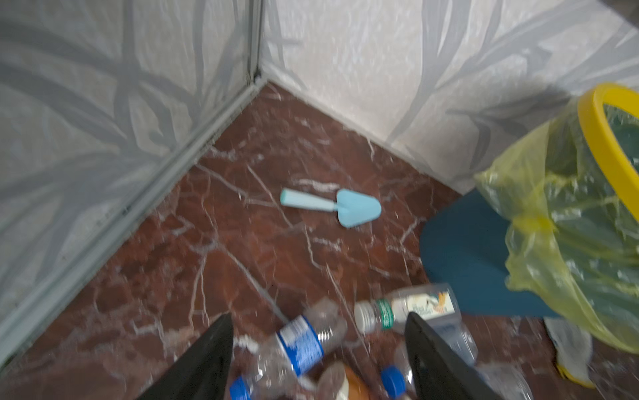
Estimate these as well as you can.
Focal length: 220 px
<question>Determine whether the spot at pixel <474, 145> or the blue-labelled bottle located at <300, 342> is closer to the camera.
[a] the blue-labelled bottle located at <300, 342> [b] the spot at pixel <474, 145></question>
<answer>a</answer>
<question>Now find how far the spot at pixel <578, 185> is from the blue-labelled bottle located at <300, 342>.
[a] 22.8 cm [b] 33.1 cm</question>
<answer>b</answer>
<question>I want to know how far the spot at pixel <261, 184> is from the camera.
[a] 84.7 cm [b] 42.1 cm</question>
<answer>b</answer>
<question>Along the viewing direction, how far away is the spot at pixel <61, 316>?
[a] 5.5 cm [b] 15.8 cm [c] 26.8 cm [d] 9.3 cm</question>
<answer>c</answer>
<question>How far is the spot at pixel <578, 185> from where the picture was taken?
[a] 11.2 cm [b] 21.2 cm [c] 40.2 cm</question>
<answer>b</answer>
